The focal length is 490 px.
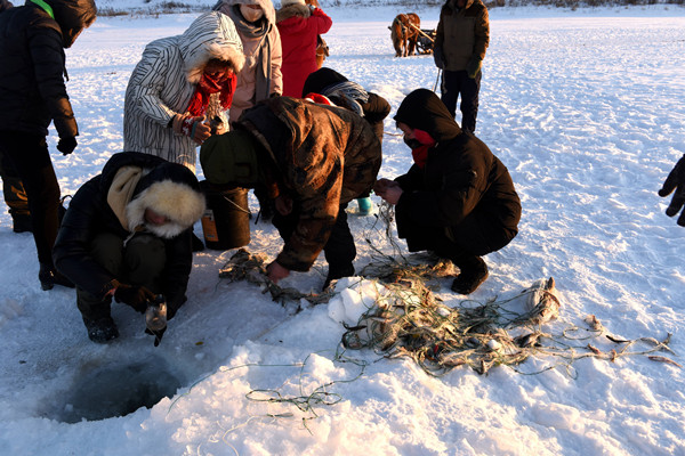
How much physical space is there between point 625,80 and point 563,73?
130cm

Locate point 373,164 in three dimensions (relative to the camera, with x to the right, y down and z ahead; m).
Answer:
(0.17, -0.34, 2.66)

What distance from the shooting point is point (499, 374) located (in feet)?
6.89

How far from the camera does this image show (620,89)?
7.63 metres

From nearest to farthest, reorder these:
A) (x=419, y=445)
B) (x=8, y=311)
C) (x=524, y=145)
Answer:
(x=419, y=445)
(x=8, y=311)
(x=524, y=145)

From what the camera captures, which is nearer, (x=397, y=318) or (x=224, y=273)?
(x=397, y=318)

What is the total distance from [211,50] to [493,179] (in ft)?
5.43

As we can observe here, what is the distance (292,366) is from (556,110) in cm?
613

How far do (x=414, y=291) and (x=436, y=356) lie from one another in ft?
1.43

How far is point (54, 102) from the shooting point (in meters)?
2.53

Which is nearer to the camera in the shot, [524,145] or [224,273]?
[224,273]

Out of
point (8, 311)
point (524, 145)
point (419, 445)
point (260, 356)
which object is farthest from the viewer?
point (524, 145)

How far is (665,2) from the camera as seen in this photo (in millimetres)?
25219

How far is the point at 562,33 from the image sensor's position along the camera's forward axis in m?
16.4

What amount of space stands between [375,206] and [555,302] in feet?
5.64

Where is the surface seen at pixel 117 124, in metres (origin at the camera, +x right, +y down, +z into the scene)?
(-2.83, -1.29, 6.15)

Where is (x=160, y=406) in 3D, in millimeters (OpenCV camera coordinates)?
(-647, 635, 1744)

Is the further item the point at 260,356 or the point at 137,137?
the point at 137,137

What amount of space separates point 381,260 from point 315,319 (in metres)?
0.92

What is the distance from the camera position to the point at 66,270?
2223 mm

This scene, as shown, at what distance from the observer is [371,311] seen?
7.59ft

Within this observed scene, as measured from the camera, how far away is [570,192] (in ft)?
13.7

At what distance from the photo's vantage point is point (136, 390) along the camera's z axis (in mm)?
2236
